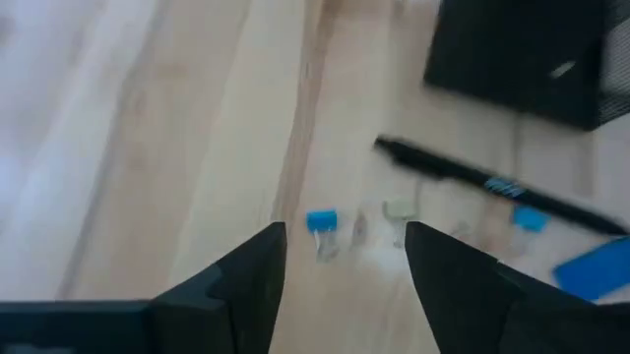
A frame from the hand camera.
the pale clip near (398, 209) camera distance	172 mm
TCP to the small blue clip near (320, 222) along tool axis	52 mm
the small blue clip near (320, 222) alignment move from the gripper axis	left 9 mm and down 22 mm
